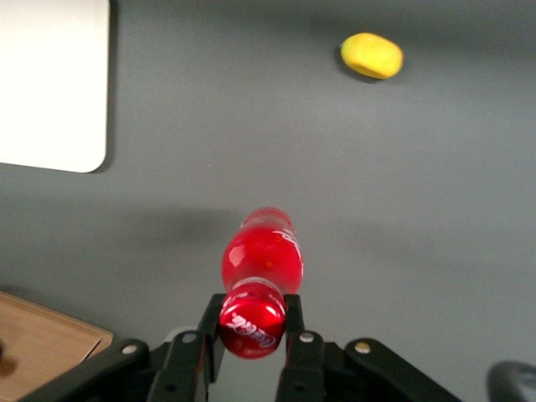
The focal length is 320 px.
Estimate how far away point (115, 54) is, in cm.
45.9
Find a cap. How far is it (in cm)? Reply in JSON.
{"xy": [252, 314], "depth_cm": 12.6}
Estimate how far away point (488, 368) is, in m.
0.609
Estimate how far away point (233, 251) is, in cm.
18.7
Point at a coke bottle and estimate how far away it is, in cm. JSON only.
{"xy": [261, 261], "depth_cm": 17.5}
